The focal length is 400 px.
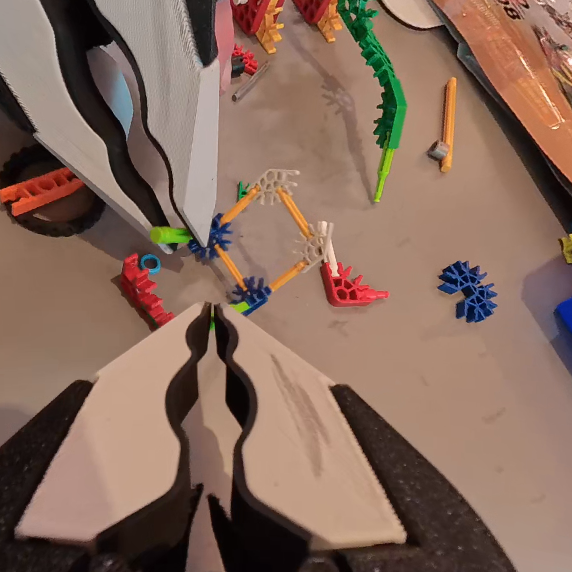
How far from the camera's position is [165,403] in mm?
83

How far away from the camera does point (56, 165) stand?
18.5cm

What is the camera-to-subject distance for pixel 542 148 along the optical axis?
34.2cm

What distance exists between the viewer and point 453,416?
0.744 feet

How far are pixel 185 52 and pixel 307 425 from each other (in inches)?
4.25

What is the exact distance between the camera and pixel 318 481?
0.070m

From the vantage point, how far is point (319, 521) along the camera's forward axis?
6.2cm

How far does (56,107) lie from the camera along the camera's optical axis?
0.129m

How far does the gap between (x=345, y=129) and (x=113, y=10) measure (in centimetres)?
18.7

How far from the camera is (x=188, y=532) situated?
142mm

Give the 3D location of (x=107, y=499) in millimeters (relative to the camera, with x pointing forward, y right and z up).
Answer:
(59, -30, -37)

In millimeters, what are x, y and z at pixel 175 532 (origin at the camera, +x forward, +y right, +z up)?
(64, -20, -45)

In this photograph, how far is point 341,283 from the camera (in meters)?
0.223

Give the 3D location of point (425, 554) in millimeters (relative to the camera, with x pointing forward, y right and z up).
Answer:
(60, 21, -42)
